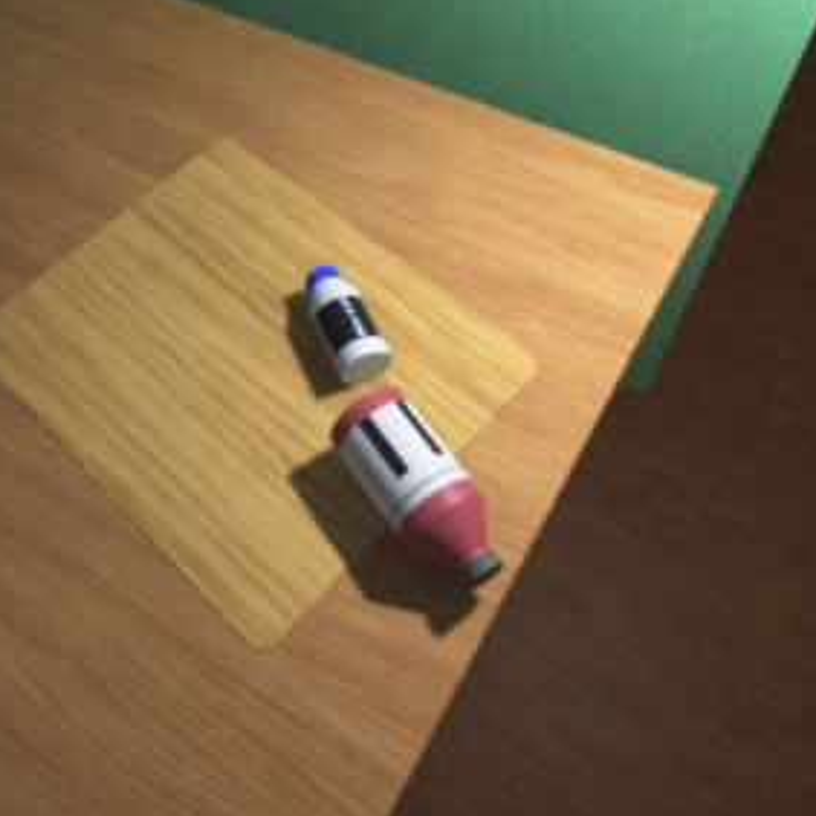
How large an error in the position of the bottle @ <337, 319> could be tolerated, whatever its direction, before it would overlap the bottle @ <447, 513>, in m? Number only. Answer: 0.039
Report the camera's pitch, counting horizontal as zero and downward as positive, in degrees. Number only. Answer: 63
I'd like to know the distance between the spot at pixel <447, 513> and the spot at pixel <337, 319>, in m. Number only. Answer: 0.191
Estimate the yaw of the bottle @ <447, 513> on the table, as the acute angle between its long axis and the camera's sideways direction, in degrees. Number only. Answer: 55
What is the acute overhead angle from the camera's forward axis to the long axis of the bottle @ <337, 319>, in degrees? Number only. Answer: 21
